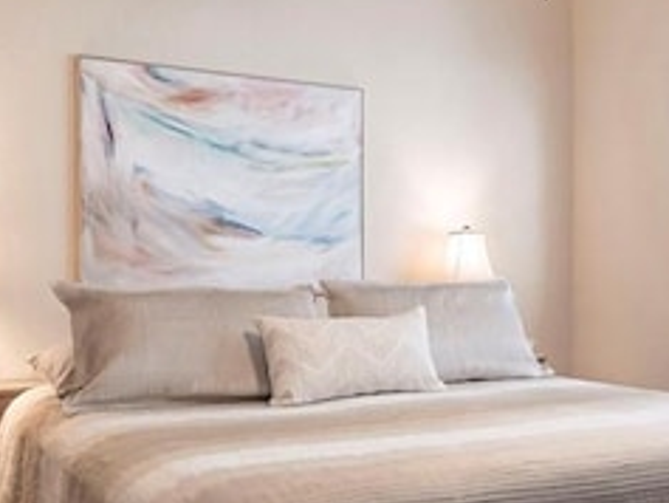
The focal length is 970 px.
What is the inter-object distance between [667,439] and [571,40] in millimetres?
3173

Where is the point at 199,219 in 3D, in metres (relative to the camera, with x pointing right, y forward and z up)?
(-0.52, 4.01, 0.13)

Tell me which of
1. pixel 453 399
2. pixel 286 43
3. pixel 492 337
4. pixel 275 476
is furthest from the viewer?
pixel 286 43

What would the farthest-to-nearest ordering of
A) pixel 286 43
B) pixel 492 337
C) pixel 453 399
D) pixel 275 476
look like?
pixel 286 43
pixel 492 337
pixel 453 399
pixel 275 476

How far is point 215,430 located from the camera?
2.56 metres

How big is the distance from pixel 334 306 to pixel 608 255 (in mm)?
1746

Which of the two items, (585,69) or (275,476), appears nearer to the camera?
(275,476)

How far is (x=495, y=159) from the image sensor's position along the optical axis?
15.6 feet

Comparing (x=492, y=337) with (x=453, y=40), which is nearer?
(x=492, y=337)

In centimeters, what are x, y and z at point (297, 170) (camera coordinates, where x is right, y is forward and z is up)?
(-14, 421, 34)

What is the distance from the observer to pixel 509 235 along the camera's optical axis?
15.7 ft

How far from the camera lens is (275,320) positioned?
10.7 feet

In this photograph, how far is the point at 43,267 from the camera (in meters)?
3.80

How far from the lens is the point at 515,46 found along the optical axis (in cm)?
484

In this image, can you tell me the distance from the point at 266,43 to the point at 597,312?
2.08 m

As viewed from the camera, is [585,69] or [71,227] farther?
[585,69]

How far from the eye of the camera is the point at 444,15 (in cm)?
464

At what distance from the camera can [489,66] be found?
188 inches

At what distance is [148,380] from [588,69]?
9.59 ft

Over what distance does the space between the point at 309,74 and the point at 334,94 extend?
0.14m

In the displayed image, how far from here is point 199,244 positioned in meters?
4.00

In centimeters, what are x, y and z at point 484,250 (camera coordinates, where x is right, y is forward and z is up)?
(70, 446, 1)

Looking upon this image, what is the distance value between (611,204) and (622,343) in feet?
2.26
